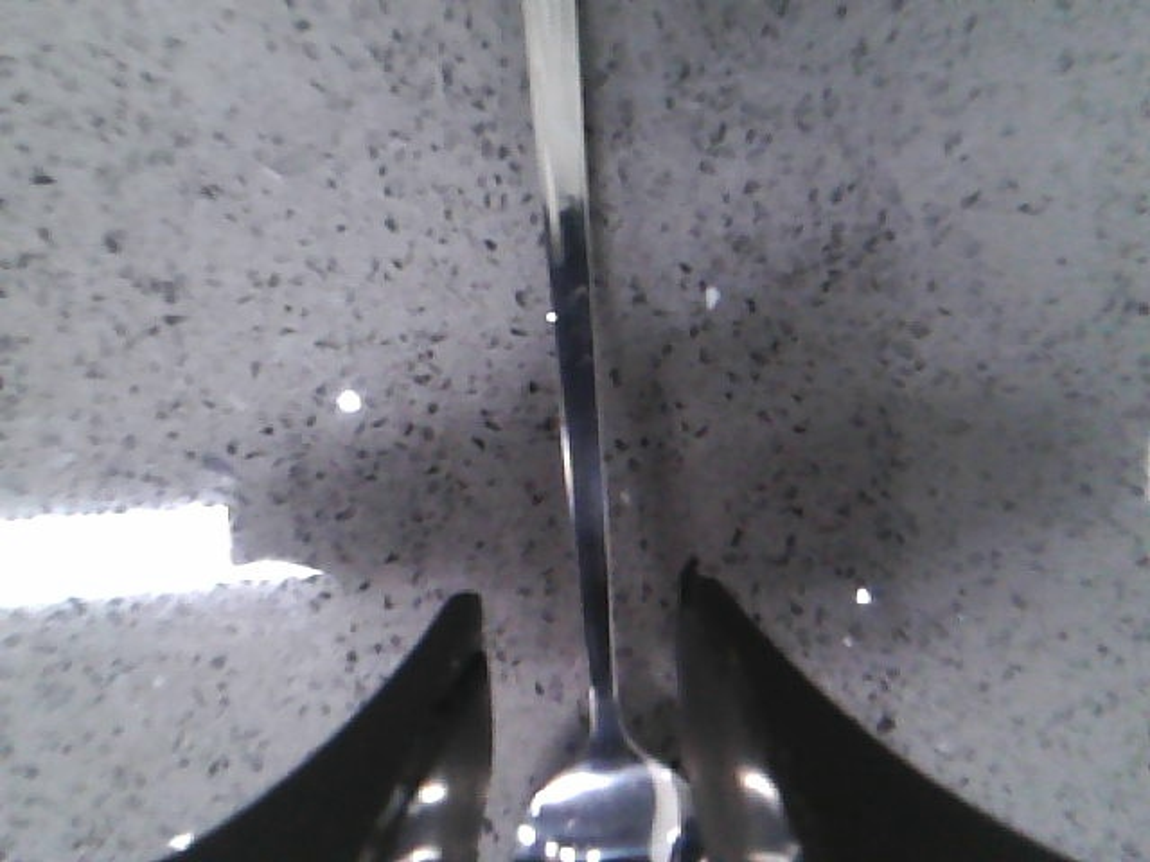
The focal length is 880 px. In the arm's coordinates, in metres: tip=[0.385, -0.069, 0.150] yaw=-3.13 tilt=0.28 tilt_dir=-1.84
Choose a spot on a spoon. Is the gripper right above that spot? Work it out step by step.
Spoon: pixel (579, 451)
Going straight down, the gripper lands at: (572, 574)
Error right in the picture ≈ 0.001 m
Error up in the picture ≈ 0.021 m
Picture right, in the arm's axes = (cos(yaw), sin(yaw)) = (cos(-3.13), sin(-3.13)) = (-1.000, -0.012)
Picture up, in the arm's axes = (-sin(yaw), cos(yaw)) = (0.012, -1.000)
Move = error right · picture right + error up · picture up = 0.001 · (-1.000, -0.012) + 0.021 · (0.012, -1.000) = (-0.001, -0.021) m
New position = tip + move = (0.385, -0.069) + (-0.001, -0.021) = (0.384, -0.090) m
Distance to move = √((-0.001)² + (-0.021)²) = 0.021 m
Lined up (within 0.02 m)? 0.021 ≥ 0.02, so no
